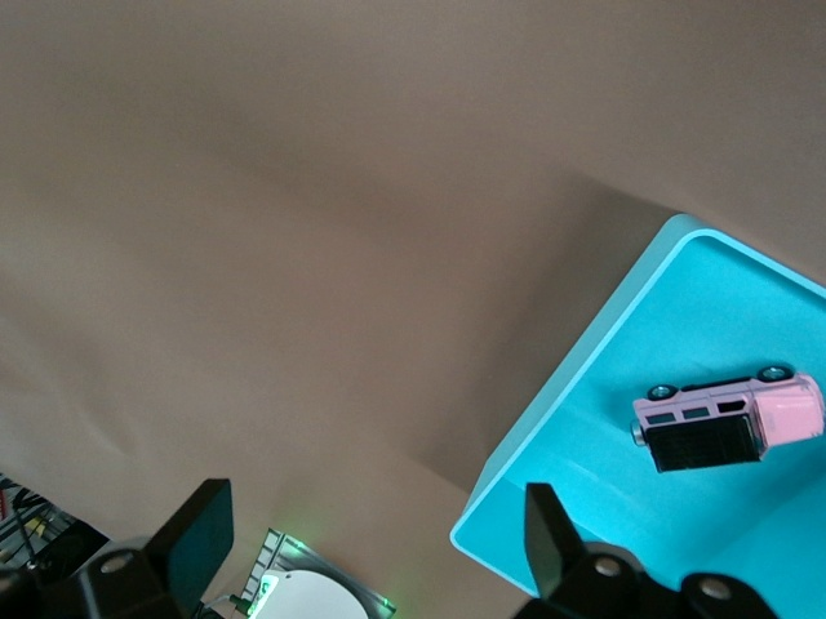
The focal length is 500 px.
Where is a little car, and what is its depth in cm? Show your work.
Position in the image: (727, 422)
Edge pixels: (721, 380), (735, 462)
Size in pixels = √((735 - 721)² + (462 - 380)²) = 83 px
True size ≈ 6.1 cm
Depth = focal length · true size / size in pixels = 500 · 6.1 / 83 = 36.7 cm
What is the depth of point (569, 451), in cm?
47.4
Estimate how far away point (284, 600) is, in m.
0.632
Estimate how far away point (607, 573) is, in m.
0.101
